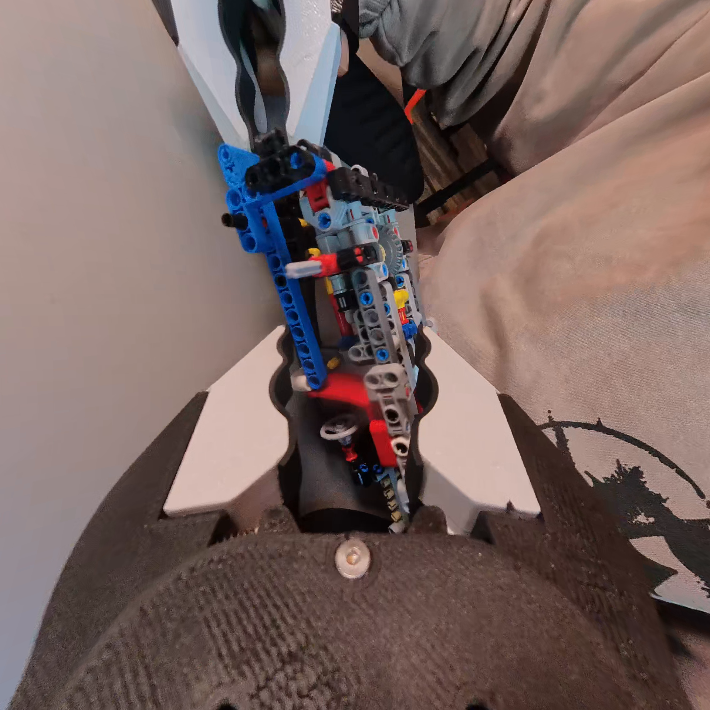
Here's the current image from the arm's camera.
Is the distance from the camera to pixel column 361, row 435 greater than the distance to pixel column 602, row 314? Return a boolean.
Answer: False
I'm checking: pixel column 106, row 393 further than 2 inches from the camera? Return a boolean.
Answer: True
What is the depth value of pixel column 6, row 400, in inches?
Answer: 3.8
